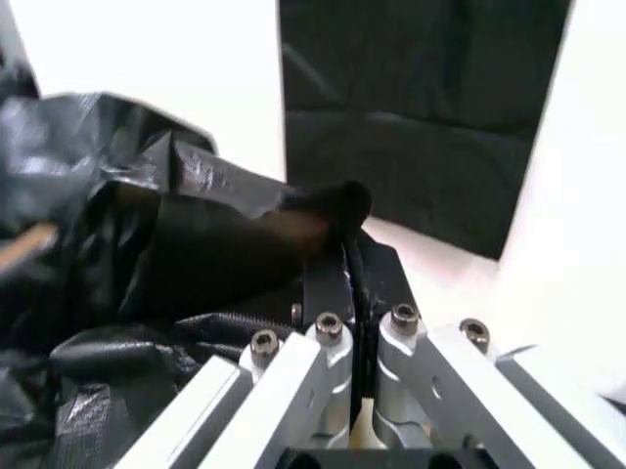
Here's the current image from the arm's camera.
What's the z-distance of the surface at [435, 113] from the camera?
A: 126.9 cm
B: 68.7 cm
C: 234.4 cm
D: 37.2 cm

D

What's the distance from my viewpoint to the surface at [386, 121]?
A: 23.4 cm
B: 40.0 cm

B

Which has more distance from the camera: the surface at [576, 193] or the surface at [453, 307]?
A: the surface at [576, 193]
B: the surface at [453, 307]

B

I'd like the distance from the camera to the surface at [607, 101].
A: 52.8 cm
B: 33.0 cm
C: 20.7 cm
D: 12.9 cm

B

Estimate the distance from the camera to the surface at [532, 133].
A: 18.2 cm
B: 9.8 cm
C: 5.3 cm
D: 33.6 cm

D

